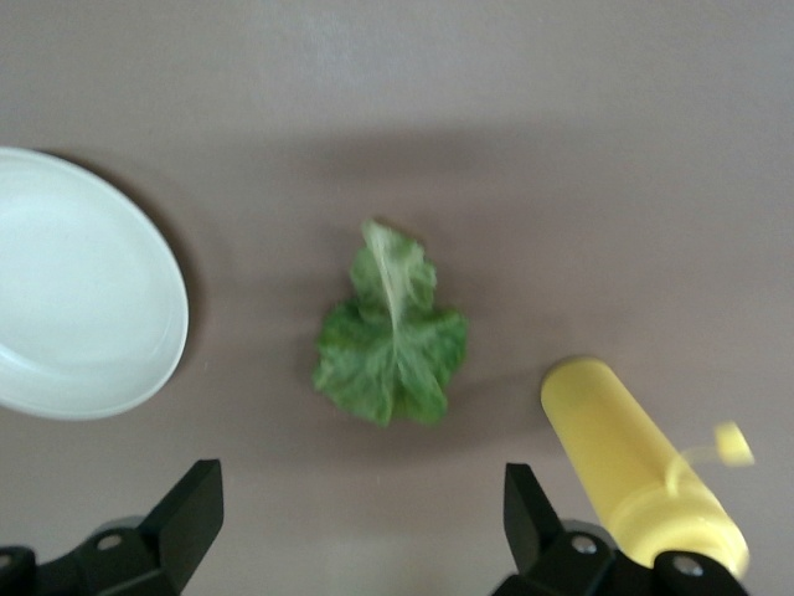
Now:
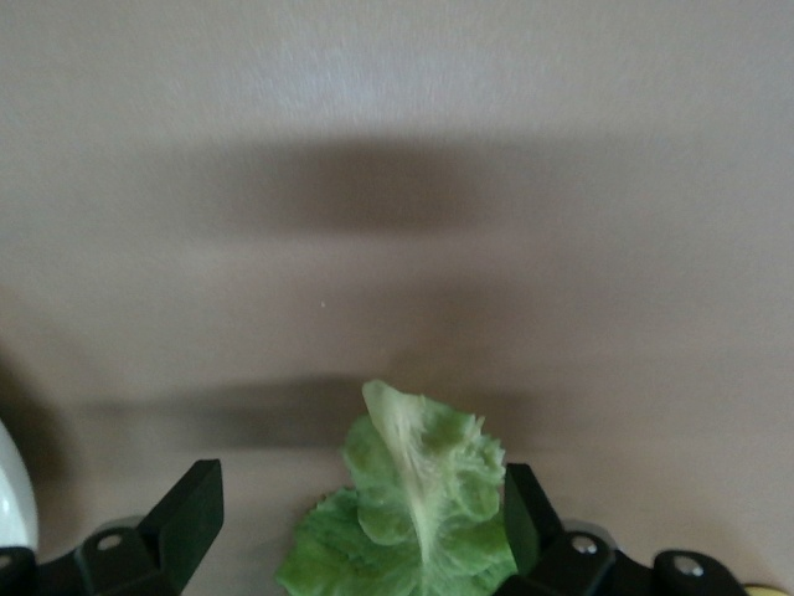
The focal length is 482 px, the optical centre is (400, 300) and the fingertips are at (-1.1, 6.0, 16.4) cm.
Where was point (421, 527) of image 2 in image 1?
[391, 306]
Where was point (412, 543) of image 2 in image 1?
[387, 320]
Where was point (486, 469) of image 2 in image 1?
[426, 279]
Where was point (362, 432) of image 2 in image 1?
[360, 258]
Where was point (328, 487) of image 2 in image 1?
[341, 296]
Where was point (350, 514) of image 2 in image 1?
[354, 312]
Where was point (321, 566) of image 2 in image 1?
[338, 339]
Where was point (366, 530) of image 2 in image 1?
[363, 315]
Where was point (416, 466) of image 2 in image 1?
[388, 268]
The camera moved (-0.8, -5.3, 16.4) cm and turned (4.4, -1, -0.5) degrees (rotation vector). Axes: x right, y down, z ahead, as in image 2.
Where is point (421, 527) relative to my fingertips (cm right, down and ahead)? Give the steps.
Same point in image 1: (391, 306)
Lens distortion: small
Without the rotation = (391, 306) rotated by (-4.4, 1, 0.5) degrees = (399, 343)
Shift in y = 343 − 527 = -184 px
Pixels from centre = 343 − 300 = 43 px
Depth = (focal length × move down − pixels from centre × move ahead) / shift = (482 × (-5.3) − 43 × 16.4) / (-184) = (-2554.6 − 705.2) / (-184) = -3259.8 / (-184) = 17.7 cm
Right of the camera = (x − centre x) × depth / focal length = (421 − 400) × 17.7 / 482 = 0.8 cm
Down from the camera = (y − centre y) × depth / focal length = (527 − 300) × 17.7 / 482 = 8.3 cm
Offset = (right, down, depth) − fingertips = (0.8, 8.3, 17.7) − (-1.1, 6.0, 16.4) = (1.9, 2.3, 1.3) cm
Between the fingers? no
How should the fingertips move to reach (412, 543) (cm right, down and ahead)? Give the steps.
Same point in image 1: (387, 320)
Lens distortion: small
Without the rotation = (387, 320) rotated by (-4.4, 1, 0.5) degrees = (395, 357)
Shift in y = 357 − 543 = -186 px
Pixels from centre = 357 − 300 = 57 px
Depth = (focal length × move down − pixels from centre × move ahead) / shift = (482 × (-5.3) − 57 × 16.4) / (-186) = (-2554.6 − 934.8) / (-186) = -3489.4 / (-186) = 18.8 cm
Right of the camera = (x − centre x) × depth / focal length = (412 − 400) × 18.8 / 482 = 0.5 cm
Down from the camera = (y − centre y) × depth / focal length = (543 − 300) × 18.8 / 482 = 9.5 cm
Offset = (right, down, depth) − fingertips = (0.5, 9.5, 18.8) − (-1.1, 6.0, 16.4) = (1.6, 3.5, 2.4) cm
Between the fingers? no
